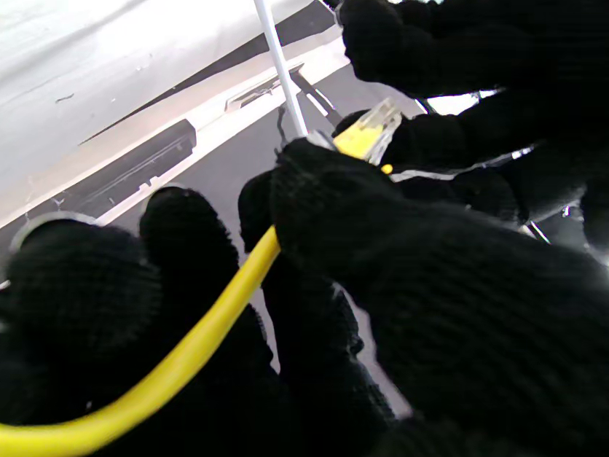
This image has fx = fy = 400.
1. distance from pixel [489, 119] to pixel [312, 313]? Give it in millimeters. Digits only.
104
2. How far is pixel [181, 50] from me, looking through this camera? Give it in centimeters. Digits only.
45.7
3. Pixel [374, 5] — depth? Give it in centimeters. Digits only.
14.0
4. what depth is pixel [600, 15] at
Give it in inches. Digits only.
5.3
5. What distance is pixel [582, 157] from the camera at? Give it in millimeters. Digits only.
145
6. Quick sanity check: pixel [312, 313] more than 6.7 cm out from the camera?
yes
